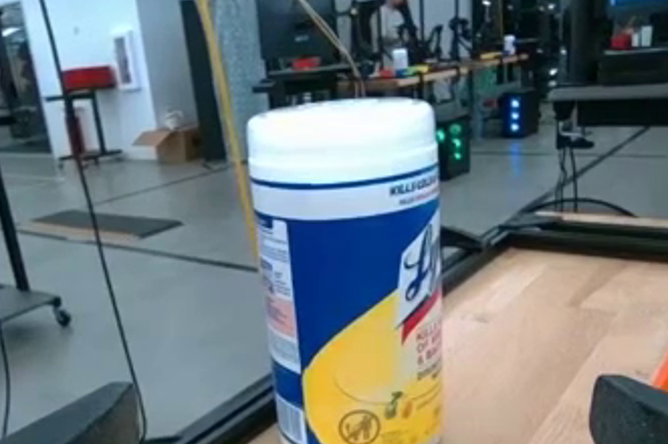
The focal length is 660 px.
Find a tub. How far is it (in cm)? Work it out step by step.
Location: (344, 281)
Edges: (264, 294), (441, 283)
Apparent span = √((441 - 264)² + (294 - 283)²) = 177 px
Real span ≈ 9.6 cm
Depth = focal length × real span / apparent span = 660 × 9.6 / 177 = 35.8 cm
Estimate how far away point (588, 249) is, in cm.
73.8
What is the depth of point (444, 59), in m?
4.600
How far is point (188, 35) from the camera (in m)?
5.129
